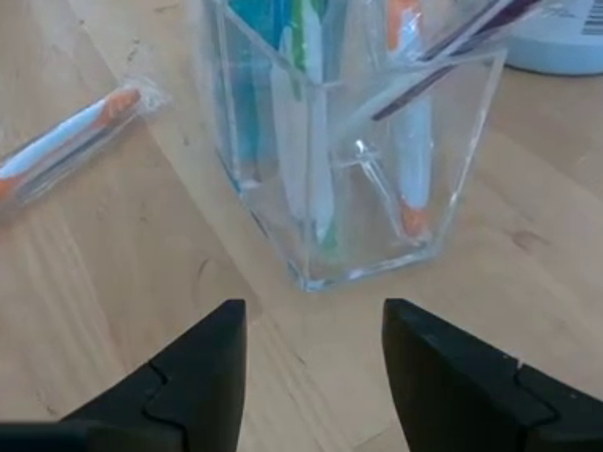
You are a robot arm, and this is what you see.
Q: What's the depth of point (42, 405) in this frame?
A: Approx. 14.4cm.
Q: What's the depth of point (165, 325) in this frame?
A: Approx. 16.4cm.
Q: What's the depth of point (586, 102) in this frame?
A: Approx. 26.1cm.
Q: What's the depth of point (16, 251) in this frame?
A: Approx. 18.5cm.
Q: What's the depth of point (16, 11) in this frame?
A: Approx. 33.3cm.
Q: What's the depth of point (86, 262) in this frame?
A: Approx. 18.2cm.
